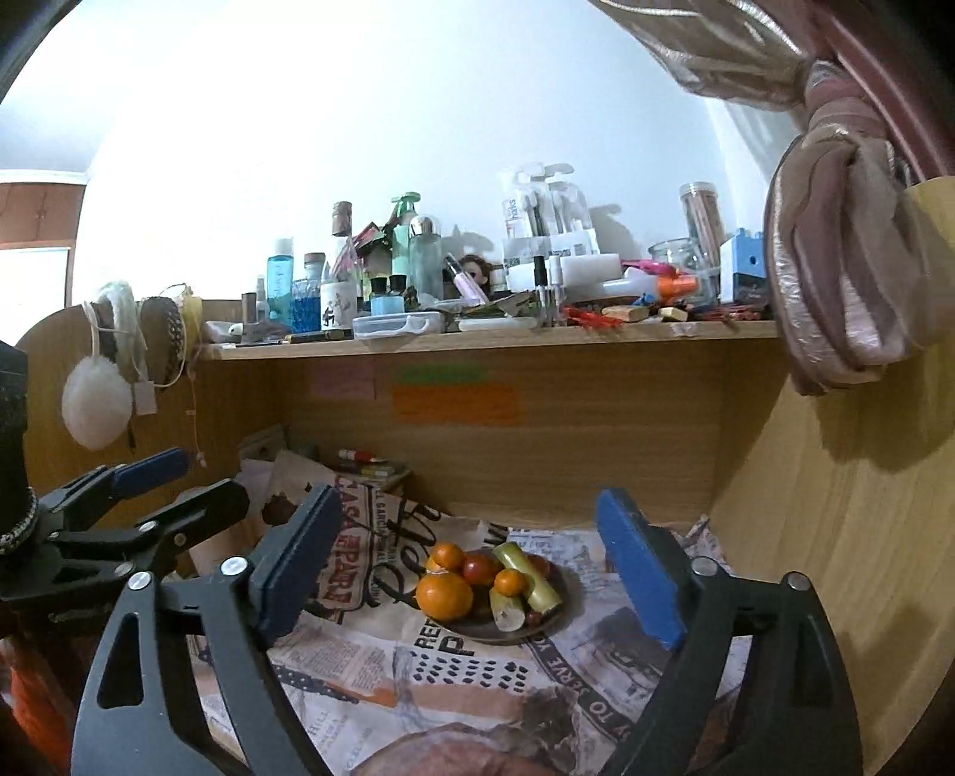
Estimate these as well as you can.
Tell me the distance between the large orange at (x=442, y=596) and the sticker at (x=478, y=402). Use centimeters.
Answer: 29 centimetres
Planning a pinch grasp on the sticker at (x=478, y=402): how wide is it in centimeters?
Answer: 6 centimetres
What depth does the camera see the large orange at (x=442, y=596) at in centimeters?
Answer: 37 centimetres
